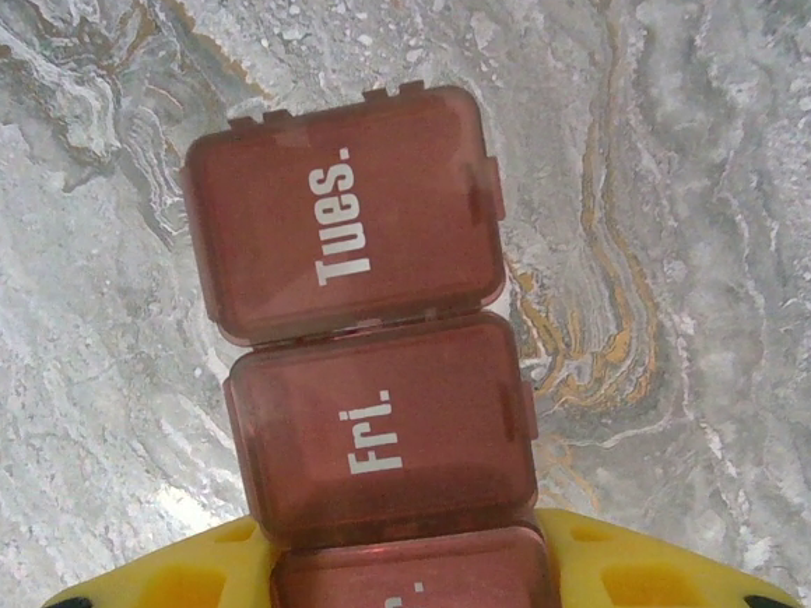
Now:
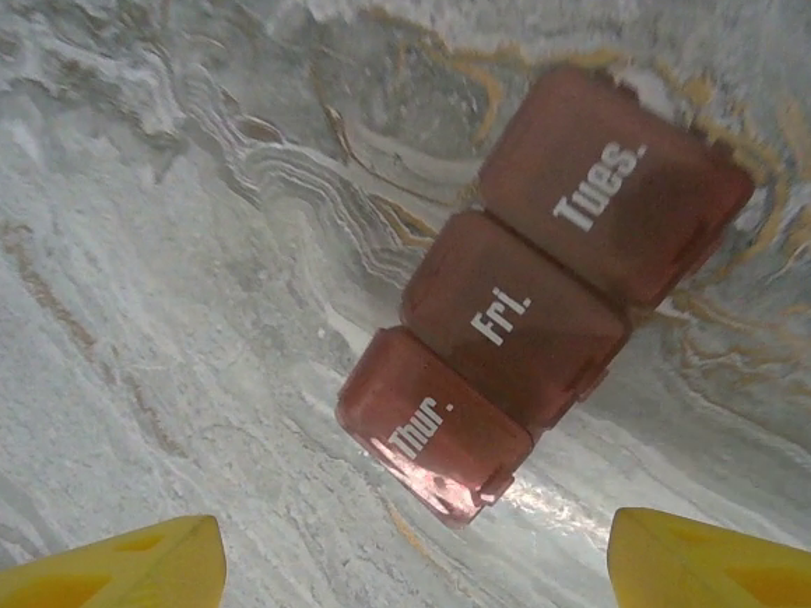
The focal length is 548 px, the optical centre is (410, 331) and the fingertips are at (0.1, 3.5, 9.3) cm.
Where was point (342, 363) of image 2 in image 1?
[210, 403]
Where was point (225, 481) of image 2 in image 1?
[40, 493]
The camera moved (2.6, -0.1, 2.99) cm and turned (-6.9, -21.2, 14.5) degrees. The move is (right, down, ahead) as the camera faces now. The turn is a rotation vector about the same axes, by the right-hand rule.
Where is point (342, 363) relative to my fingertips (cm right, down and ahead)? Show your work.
Same point in image 1: (210, 403)
Lens distortion: small
Without the rotation = (210, 403) rotated by (6.9, 21.2, -14.5) degrees = (435, 354)
Parallax in x = 435 - 342 = 93 px
Pixels from centre = 435 - 410 = 25 px
Depth = (focal length * move right - pixels from centre * move ahead) / parallax = (548 * 2.6 - 25 * 2.99) / 93 = (1424.8 - 74.75) / 93 = 1350.05 / 93 = 14.5 cm
Right of the camera = (x - centre x) * depth / focal length = (342 - 410) * 14.5 / 548 = -1.8 cm
Down from the camera = (y - centre y) * depth / focal length = (363 - 331) * 14.5 / 548 = 0.8 cm
From the fingertips = (right, down, depth) - fingertips = (-1.8, 0.8, 14.5) - (0.1, 3.5, 9.3) = (-1.9, -2.7, 5.2) cm
Is that point where the fingertips would close? no
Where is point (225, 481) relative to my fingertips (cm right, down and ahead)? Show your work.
Same point in image 1: (40, 493)
Lens distortion: small
Without the rotation = (40, 493) rotated by (6.9, 21.2, -14.5) degrees = (324, 456)
Parallax in x = 324 - 225 = 99 px
Pixels from centre = 324 - 410 = -86 px
Depth = (focal length * move right - pixels from centre * move ahead) / parallax = (548 * 2.6 - (-86) * 2.99) / 99 = (1424.8 - (-257.14)) / 99 = 1681.94 / 99 = 17.0 cm
Right of the camera = (x - centre x) * depth / focal length = (225 - 410) * 17.0 / 548 = -5.7 cm
Down from the camera = (y - centre y) * depth / focal length = (481 - 331) * 17.0 / 548 = 4.7 cm
From the fingertips = (right, down, depth) - fingertips = (-5.7, 4.7, 17.0) - (0.1, 3.5, 9.3) = (-5.8, 1.2, 7.7) cm
Is that point where the fingertips would close? no
